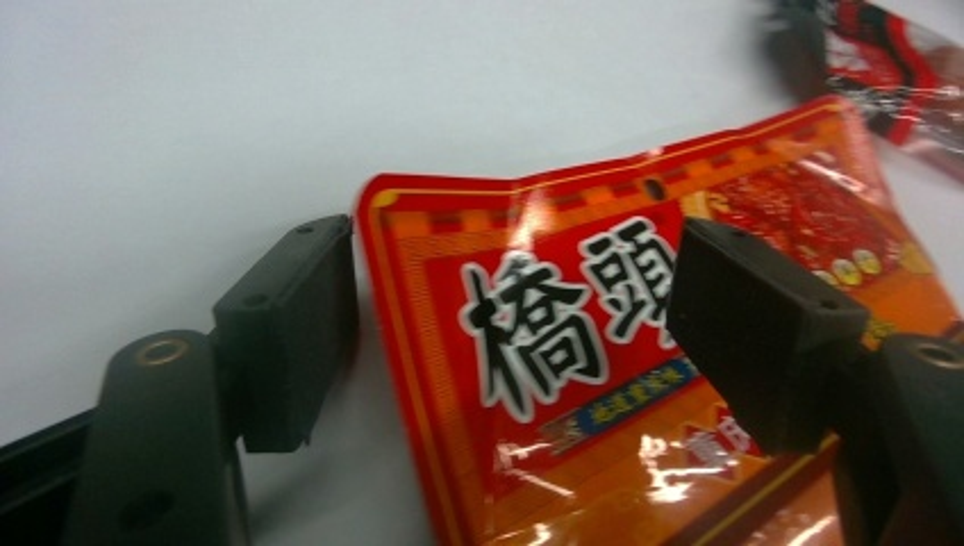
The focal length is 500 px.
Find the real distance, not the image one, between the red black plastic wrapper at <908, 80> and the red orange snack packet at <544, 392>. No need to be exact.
Roughly 204 mm

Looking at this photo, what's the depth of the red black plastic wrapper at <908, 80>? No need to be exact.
Roughly 191 mm

